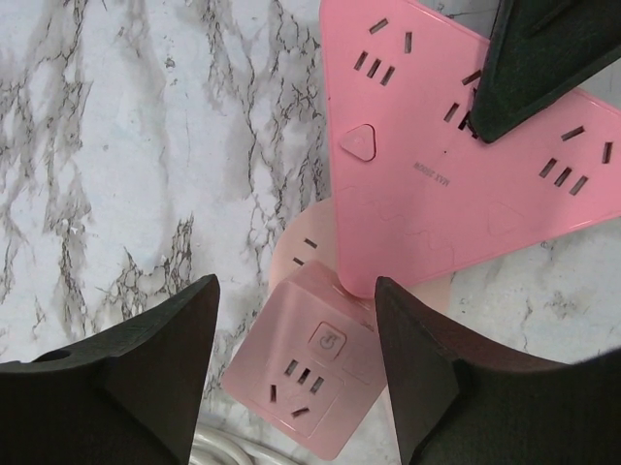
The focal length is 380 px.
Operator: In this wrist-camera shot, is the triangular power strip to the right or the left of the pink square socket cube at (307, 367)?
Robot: right
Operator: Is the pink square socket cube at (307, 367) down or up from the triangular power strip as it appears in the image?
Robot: down
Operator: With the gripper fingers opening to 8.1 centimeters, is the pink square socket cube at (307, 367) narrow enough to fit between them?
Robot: yep
